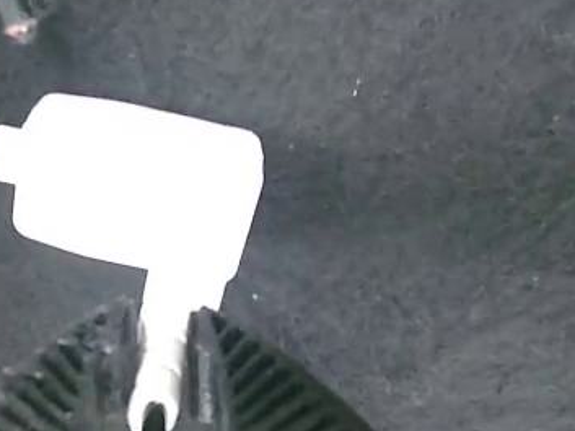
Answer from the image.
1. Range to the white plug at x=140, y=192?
0.146 m from the camera.
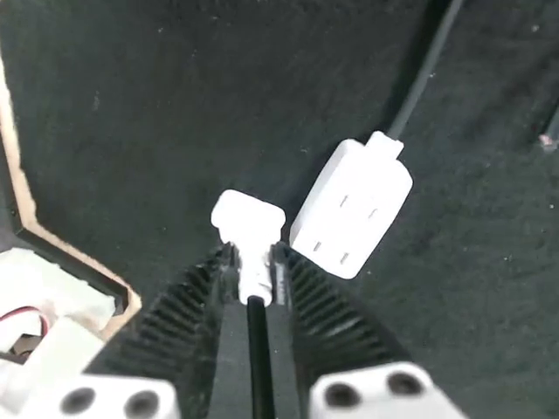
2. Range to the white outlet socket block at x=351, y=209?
0.151 m from the camera.
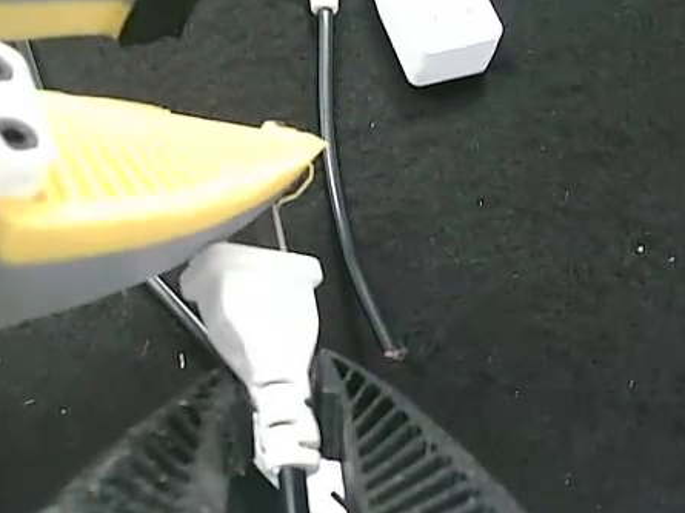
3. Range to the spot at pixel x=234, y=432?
0.110 m from the camera.
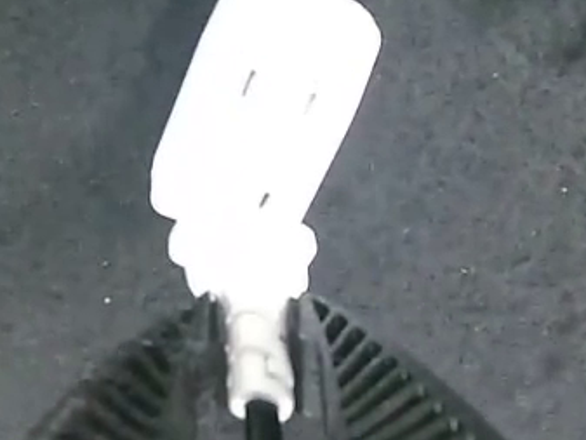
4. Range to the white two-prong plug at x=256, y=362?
0.124 m from the camera.
